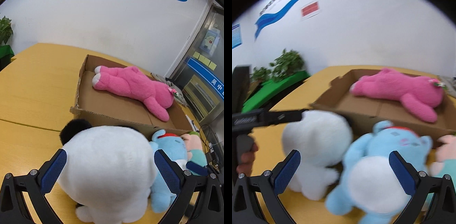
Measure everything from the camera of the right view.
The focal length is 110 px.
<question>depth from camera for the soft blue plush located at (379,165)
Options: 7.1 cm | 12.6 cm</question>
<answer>12.6 cm</answer>
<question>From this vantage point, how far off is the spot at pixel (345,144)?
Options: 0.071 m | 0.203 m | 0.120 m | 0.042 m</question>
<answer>0.203 m</answer>
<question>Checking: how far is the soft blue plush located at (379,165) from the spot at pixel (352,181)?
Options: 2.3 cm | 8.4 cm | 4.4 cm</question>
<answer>4.4 cm</answer>
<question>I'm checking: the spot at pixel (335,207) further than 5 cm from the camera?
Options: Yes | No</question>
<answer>Yes</answer>
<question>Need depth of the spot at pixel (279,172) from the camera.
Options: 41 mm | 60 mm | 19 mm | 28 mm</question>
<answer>60 mm</answer>
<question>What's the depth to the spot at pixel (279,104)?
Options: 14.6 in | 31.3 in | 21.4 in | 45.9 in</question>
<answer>21.4 in</answer>
